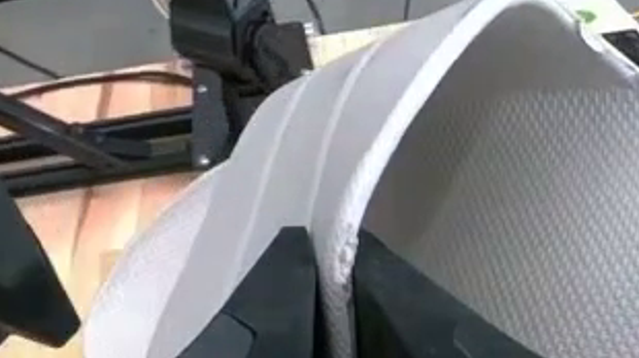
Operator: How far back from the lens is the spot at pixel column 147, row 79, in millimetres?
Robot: 722 millimetres.
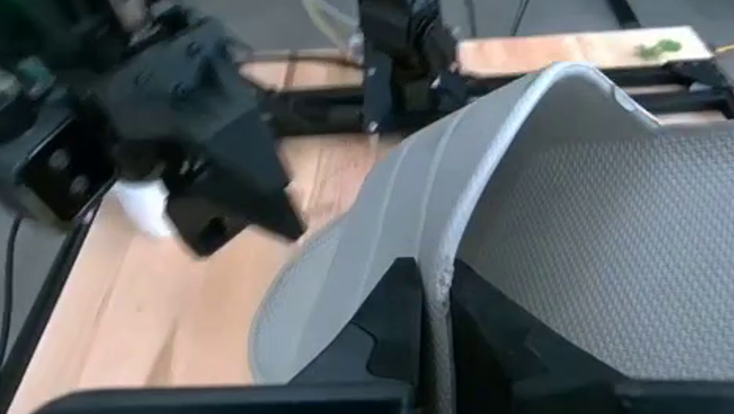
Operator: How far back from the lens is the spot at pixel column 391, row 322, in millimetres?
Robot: 74 millimetres.
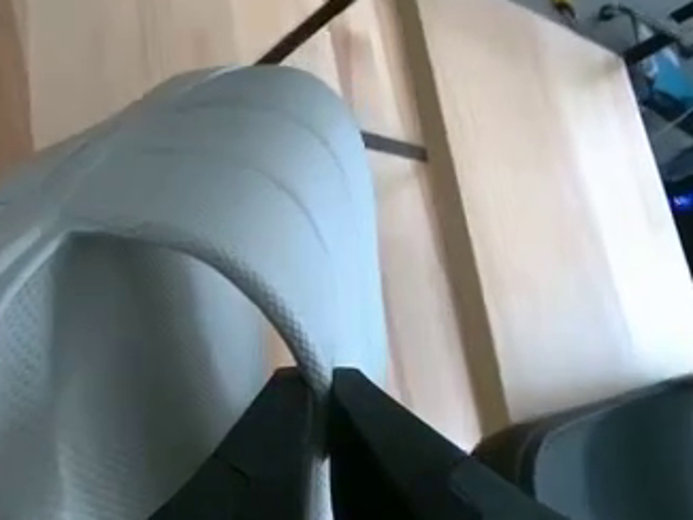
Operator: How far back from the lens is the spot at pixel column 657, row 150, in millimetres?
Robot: 3174 millimetres.
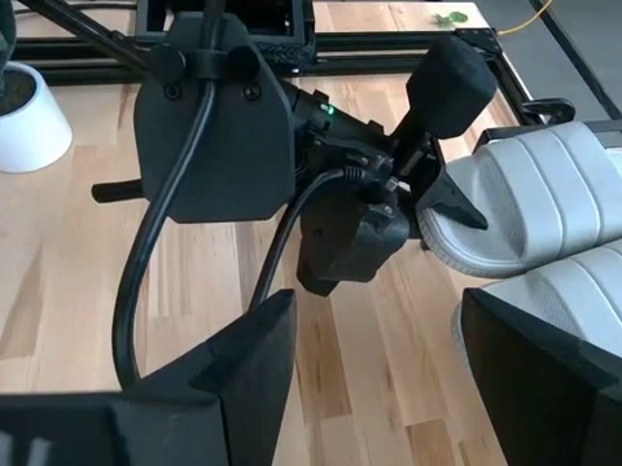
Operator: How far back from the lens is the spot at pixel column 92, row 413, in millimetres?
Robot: 36 millimetres.
